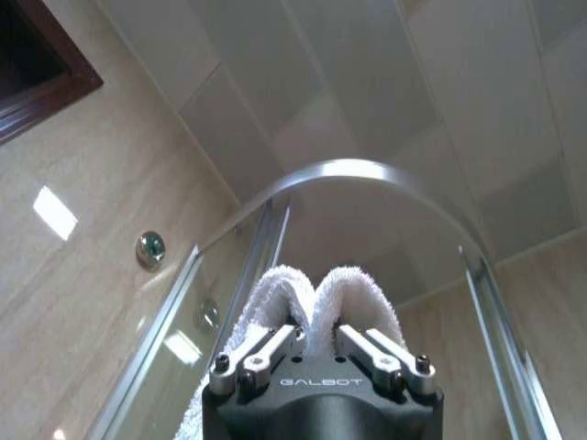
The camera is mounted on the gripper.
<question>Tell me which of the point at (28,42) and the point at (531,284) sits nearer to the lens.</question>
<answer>The point at (28,42).</answer>
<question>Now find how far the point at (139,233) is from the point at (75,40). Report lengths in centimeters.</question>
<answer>~56.0 centimeters.</answer>
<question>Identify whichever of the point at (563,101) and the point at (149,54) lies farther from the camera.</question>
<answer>The point at (149,54).</answer>
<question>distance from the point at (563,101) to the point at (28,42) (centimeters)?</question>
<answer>~169.5 centimeters.</answer>
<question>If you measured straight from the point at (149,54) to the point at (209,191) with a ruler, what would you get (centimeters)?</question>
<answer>~46.8 centimeters.</answer>
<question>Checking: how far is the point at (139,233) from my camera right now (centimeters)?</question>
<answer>~99.3 centimeters.</answer>
